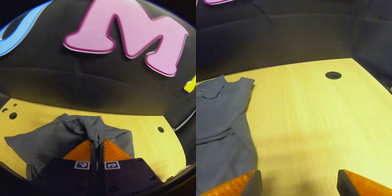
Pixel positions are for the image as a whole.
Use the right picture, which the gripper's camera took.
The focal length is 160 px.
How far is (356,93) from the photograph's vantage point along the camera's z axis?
1.349 ft

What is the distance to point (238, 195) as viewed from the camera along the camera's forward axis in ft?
0.277

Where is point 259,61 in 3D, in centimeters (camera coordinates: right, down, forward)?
(-13.5, -16.1, 56.0)

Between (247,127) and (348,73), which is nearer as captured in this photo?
(247,127)

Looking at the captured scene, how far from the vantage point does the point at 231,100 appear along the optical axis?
1.305ft

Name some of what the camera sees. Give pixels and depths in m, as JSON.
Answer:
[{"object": "grey button-front shirt", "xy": [197, 139], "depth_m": 0.289}]

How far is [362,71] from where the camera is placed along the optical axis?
0.531 meters

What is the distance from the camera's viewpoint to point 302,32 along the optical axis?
482 mm

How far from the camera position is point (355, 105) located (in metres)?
0.367

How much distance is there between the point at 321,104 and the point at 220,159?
0.281m

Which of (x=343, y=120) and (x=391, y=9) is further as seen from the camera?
(x=391, y=9)

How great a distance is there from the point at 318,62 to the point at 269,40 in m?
0.232

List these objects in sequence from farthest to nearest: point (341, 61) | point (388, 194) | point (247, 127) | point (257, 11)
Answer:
point (341, 61) → point (257, 11) → point (247, 127) → point (388, 194)

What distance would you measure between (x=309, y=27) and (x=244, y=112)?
0.374 meters

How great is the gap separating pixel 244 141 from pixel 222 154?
6.3cm

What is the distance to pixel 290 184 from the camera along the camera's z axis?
0.215 m

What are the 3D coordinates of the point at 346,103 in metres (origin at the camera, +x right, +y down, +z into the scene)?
(0.137, 0.015, 0.379)

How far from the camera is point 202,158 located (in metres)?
0.259
